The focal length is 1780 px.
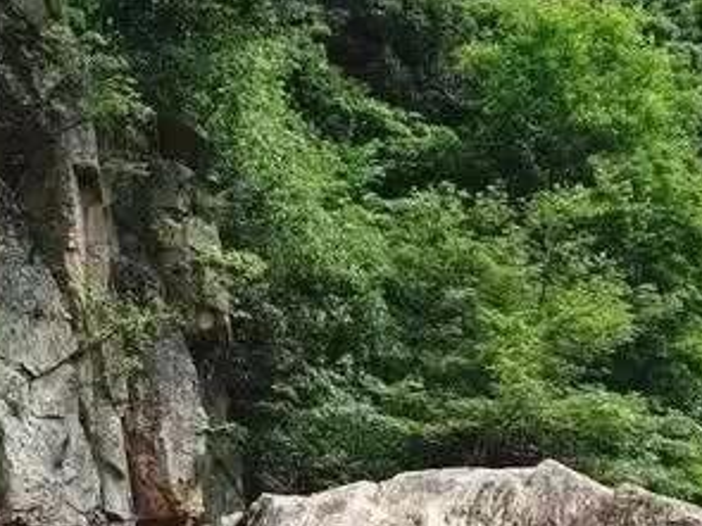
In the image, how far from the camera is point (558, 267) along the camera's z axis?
26.3 m

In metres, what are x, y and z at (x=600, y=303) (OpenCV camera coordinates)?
(3.53, 0.57, 25.26)

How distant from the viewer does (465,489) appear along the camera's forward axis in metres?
10.7

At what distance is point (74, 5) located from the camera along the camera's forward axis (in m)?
22.0

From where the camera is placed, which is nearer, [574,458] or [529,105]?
[574,458]

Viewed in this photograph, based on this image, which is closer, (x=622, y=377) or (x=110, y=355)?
(x=110, y=355)

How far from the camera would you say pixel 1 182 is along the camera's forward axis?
20.1 m

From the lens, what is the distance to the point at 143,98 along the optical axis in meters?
22.3

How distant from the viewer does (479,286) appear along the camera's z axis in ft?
82.0

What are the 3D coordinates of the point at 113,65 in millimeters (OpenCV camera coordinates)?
(-2800, -2322, 20966)

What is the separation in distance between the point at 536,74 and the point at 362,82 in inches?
122

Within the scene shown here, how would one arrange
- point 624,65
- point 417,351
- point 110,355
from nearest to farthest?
1. point 110,355
2. point 417,351
3. point 624,65

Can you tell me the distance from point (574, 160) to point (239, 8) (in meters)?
9.54

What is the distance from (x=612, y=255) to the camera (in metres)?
28.1

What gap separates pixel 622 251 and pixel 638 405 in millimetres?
4252

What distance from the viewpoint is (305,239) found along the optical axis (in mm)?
23553

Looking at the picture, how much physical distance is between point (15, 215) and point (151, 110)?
2.39 meters

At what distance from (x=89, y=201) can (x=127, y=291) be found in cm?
120

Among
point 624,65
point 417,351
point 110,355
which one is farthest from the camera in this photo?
point 624,65

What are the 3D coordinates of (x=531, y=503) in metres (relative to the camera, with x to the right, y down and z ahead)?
(1.06, 1.40, 10.37)

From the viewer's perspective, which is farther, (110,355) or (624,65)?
(624,65)

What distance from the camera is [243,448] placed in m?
23.2

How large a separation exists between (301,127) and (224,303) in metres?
5.97
